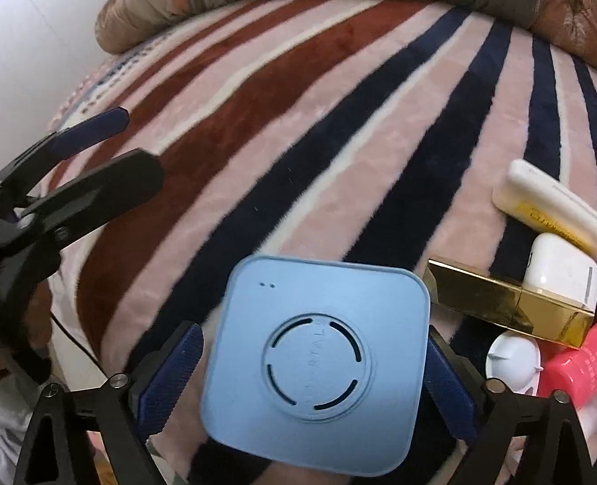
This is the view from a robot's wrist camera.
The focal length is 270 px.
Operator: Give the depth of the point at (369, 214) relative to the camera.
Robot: 137mm
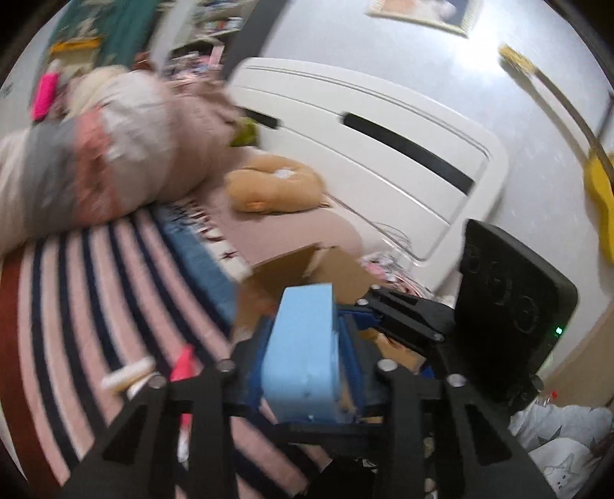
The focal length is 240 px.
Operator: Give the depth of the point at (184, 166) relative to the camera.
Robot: 510mm
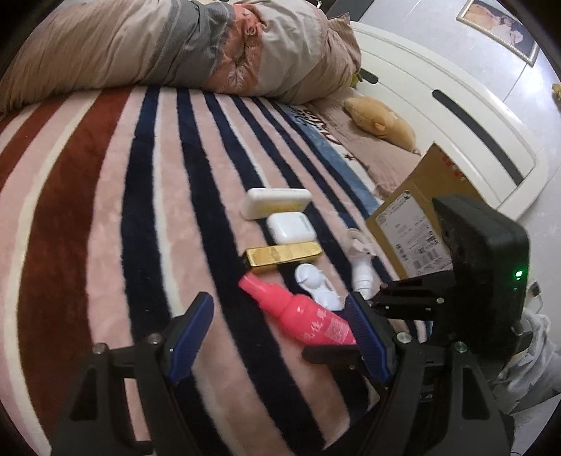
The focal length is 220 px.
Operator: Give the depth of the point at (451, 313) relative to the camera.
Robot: 116mm
